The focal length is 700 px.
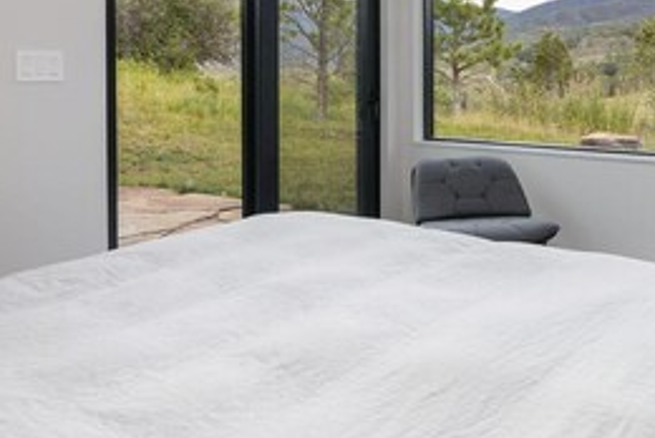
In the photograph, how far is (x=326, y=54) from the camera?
13.3 ft

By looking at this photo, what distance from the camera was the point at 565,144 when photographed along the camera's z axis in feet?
12.6

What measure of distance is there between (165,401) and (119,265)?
0.79 meters

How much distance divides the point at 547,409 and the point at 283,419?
39 centimetres

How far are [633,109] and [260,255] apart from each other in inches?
98.8

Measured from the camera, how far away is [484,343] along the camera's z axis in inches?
52.0

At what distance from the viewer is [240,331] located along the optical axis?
1.48 metres

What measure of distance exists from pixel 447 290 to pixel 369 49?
2.91 metres

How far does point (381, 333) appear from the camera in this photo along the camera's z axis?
1.41 m

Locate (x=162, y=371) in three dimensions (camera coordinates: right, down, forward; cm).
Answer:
(-27, 25, 133)

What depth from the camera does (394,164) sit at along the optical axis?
452 cm

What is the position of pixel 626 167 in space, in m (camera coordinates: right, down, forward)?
(1.57, -0.26, 3.49)

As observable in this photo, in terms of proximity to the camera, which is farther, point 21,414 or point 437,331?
point 437,331

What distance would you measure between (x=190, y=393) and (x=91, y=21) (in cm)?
214

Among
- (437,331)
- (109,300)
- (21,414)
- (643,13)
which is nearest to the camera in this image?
(21,414)

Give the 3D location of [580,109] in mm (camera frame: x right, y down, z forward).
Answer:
(1445, -616, 3765)

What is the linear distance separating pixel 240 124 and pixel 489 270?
2183 mm

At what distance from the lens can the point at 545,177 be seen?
12.6ft

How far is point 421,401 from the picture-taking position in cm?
114

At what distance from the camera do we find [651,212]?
3.44 metres

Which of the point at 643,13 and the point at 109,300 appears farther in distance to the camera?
the point at 643,13

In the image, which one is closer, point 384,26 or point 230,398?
point 230,398

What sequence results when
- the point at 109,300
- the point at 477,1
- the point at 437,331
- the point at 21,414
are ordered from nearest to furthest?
the point at 21,414, the point at 437,331, the point at 109,300, the point at 477,1
